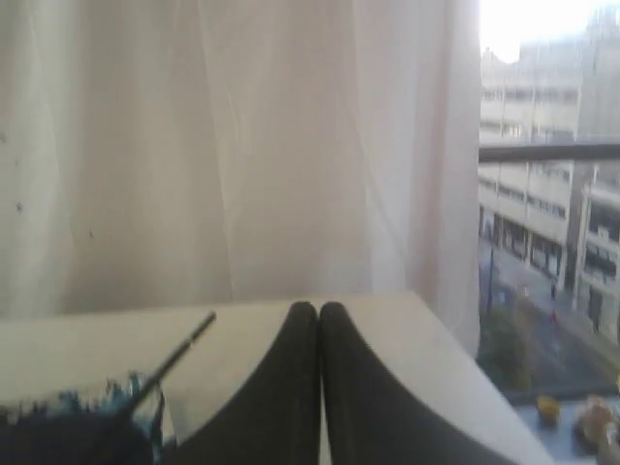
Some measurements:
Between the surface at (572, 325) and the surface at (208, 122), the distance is 221.1 cm.
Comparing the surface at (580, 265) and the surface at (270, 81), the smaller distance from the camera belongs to the surface at (270, 81).
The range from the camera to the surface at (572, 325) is 230.4 cm.
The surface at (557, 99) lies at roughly 163.7 cm from the camera.
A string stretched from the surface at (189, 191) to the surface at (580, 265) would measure 237.7 cm.
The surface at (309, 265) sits 81.7 cm from the camera.
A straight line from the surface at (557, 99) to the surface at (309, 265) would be 126.9 cm long.
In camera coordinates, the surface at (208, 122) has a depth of 74.9 cm.
